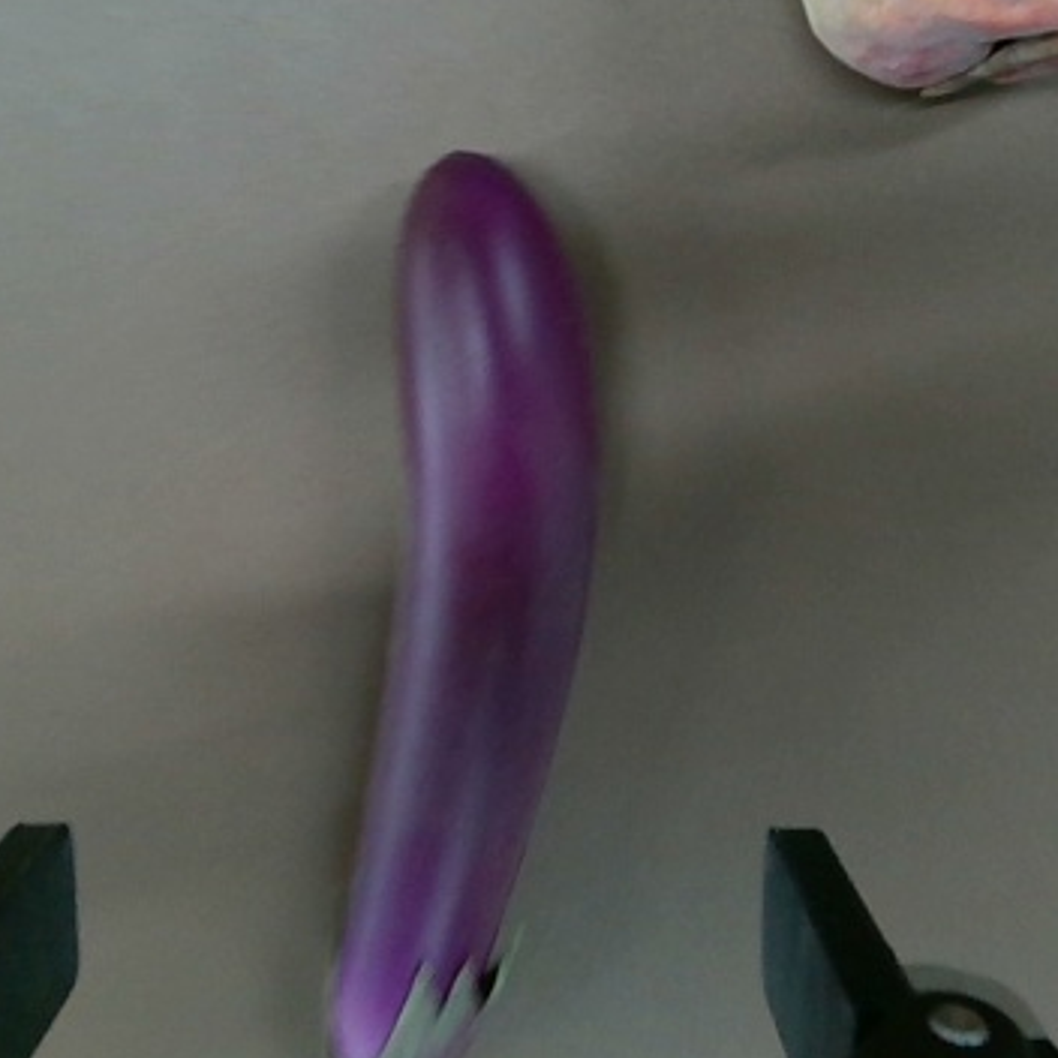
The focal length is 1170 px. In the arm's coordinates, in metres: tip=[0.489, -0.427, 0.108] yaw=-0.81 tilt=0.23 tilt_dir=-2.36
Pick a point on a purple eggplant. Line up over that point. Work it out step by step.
Purple eggplant: at (482, 611)
Spot straight below the gripper: (442, 598)
Error right in the image ≈ 0.009 m
Error up in the image ≈ -0.003 m
Image right, in the arm's axes = (cos(yaw), sin(yaw)) = (cos(-0.81), sin(-0.81)) = (0.689, -0.724)
Image up, in the arm's axes = (-sin(yaw), cos(yaw)) = (0.724, 0.689)
Move = error right × image right + error up × image up = 0.009 × (0.689, -0.724) + (-0.003) × (0.724, 0.689) = (0.004, -0.009) m
New position = tip + move = (0.489, -0.427) + (0.004, -0.009) = (0.493, -0.436) m
Distance to move = √(0.004² + (-0.009)²) = 0.010 m
Lined up already (within 0.02 m)? 0.010 < 0.02, so yes
